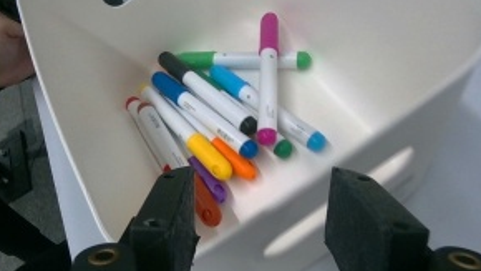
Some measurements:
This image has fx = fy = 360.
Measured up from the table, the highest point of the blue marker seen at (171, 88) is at 0.031m.
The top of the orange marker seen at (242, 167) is 0.023m above the table.
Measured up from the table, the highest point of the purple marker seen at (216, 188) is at 0.023m.
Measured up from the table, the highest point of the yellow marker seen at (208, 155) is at 0.031m.
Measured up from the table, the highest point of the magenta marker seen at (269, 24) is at 0.035m.
